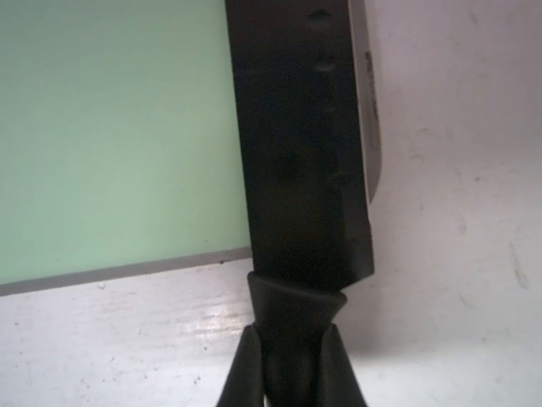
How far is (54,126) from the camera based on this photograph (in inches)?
3.97

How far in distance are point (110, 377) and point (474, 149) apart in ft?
0.592

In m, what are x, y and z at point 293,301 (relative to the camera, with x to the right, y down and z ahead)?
(0.008, 0.030, 0.081)

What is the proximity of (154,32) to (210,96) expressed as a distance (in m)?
0.029

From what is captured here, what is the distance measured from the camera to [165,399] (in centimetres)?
11.6

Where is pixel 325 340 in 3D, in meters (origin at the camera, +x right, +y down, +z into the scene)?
(0.018, 0.043, 0.080)

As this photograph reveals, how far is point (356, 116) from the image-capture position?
0.278ft

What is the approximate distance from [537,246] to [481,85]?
0.062m

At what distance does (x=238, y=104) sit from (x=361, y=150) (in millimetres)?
47

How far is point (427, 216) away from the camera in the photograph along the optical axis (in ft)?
0.300

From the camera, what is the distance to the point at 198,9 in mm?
90

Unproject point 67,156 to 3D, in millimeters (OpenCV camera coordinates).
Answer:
(-81, -17, 102)

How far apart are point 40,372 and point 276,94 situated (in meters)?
0.161

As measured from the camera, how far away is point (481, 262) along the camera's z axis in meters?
0.091

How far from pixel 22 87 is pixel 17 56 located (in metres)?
0.010

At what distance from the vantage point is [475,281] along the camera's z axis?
3.63 inches

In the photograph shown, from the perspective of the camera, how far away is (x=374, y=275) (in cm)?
9.7

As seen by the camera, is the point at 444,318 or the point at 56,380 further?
the point at 56,380

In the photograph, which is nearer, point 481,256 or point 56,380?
point 481,256

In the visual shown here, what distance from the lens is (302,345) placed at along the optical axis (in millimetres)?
82
